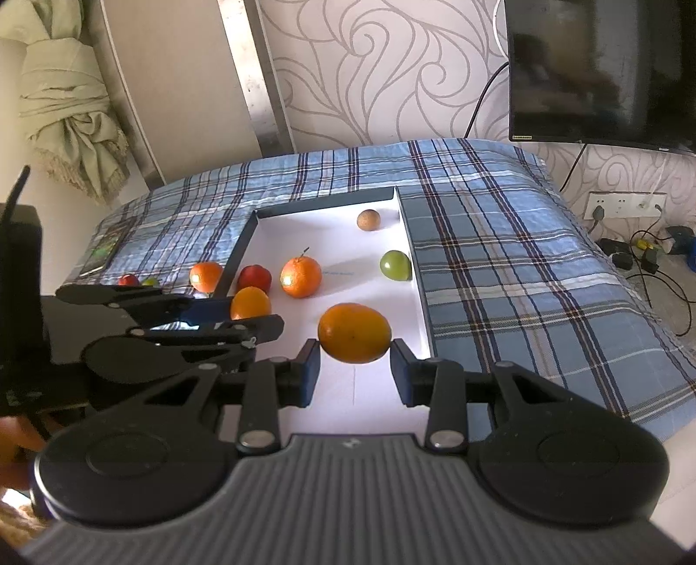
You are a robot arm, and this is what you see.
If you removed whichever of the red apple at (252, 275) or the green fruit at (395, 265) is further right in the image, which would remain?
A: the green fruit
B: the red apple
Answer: B
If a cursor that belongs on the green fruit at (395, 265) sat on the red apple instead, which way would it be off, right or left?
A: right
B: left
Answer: B
